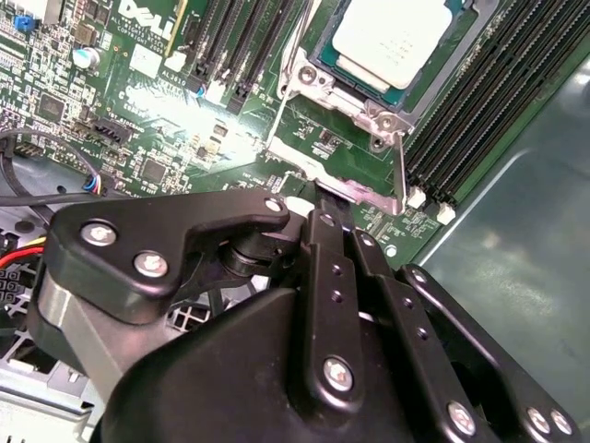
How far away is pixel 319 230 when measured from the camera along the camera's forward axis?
4.56 inches

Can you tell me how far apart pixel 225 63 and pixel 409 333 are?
0.147 metres

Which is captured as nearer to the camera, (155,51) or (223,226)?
(223,226)

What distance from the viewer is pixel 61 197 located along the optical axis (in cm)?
19.4

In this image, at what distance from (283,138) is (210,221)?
111mm

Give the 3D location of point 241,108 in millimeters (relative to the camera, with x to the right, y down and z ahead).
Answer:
(-27, -57, 187)

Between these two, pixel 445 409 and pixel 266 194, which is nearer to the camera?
pixel 445 409

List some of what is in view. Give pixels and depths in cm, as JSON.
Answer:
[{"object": "cpu cover", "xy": [311, 167], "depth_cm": 16.6}]

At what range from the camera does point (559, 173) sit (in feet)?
0.535

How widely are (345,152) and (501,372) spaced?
0.133m

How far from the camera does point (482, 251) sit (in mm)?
184

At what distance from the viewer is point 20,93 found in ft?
0.601

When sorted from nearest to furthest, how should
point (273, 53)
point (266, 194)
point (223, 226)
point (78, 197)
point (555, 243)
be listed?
point (223, 226) → point (266, 194) → point (555, 243) → point (273, 53) → point (78, 197)

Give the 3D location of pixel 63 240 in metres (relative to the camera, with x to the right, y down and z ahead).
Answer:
(-0.042, 0.004, 0.066)

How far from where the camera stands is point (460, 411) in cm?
6.6

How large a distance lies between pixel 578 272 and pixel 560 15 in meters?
0.118

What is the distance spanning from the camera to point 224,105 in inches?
6.69

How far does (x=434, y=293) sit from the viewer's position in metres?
0.113
